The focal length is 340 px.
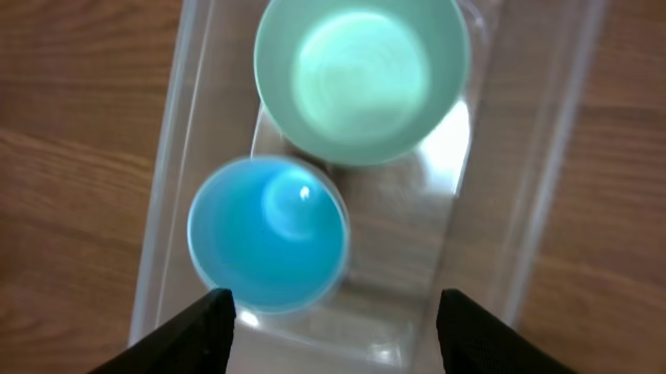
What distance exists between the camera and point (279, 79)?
0.718 ft

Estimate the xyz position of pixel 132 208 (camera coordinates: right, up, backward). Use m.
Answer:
(-0.166, -0.019, -0.282)

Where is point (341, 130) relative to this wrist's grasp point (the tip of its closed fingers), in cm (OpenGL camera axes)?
(0.9, 7.4, -14.4)

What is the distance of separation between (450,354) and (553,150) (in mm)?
215

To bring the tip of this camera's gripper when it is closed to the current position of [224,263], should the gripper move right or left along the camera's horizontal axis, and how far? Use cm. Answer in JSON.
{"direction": "left", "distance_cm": 5.4}

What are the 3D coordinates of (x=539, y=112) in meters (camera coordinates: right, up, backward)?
(0.150, 0.052, -0.240)

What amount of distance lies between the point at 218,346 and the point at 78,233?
27.7 centimetres

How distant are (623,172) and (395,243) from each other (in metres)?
0.168

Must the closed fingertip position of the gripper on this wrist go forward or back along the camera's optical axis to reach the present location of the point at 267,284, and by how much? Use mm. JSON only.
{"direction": "forward", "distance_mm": 89}

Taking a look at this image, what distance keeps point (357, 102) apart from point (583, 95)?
0.160 m

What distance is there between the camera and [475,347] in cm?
7.0

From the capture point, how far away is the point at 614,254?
24.1 cm

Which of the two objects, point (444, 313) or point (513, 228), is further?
point (513, 228)

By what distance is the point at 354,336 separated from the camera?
0.879 ft

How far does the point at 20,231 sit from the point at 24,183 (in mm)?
43

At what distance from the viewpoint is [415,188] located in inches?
9.98

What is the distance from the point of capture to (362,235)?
0.261 metres

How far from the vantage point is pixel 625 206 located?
23.8 cm

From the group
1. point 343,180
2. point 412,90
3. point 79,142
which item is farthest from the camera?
point 79,142

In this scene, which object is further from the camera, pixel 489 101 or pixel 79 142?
pixel 79 142

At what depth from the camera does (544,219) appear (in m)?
0.245

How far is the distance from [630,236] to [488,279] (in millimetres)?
102

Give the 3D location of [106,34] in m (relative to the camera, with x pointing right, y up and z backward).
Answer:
(-0.182, 0.123, -0.272)

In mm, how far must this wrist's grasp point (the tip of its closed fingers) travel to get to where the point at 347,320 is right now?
188

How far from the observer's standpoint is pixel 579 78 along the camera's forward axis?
23.6 centimetres

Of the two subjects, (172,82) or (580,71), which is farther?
(172,82)

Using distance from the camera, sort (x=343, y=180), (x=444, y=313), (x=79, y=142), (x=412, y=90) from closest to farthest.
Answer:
1. (x=444, y=313)
2. (x=412, y=90)
3. (x=343, y=180)
4. (x=79, y=142)
